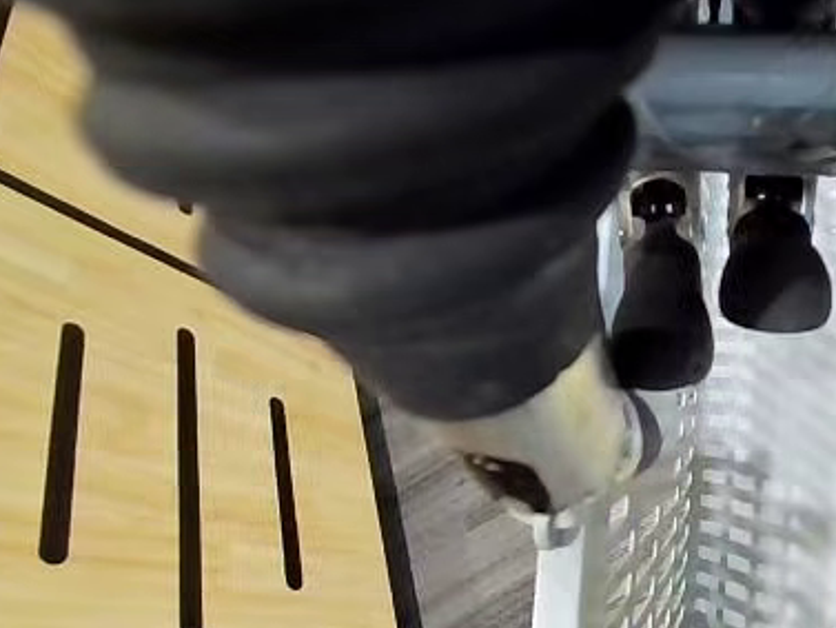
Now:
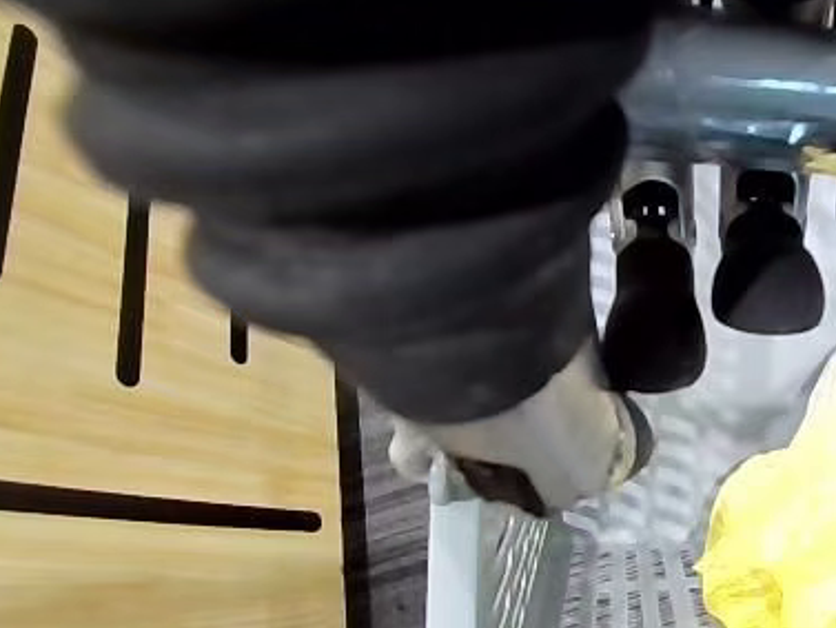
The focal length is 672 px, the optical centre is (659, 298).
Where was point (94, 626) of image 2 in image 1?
out of view
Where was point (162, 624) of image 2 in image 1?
out of view
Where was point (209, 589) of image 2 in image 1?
out of view
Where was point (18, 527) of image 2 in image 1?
out of view
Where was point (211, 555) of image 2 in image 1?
out of view
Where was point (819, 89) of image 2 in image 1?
moved
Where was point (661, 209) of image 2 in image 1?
on the gripper
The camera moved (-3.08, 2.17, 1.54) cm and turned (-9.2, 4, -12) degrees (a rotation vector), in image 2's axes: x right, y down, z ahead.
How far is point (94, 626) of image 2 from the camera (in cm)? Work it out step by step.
Match in image 1: out of view, so can't triangulate
Estimated depth ≈ 31.8 cm
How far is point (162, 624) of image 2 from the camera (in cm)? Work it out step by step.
Match in image 1: out of view, so can't triangulate
Estimated depth ≈ 35.2 cm
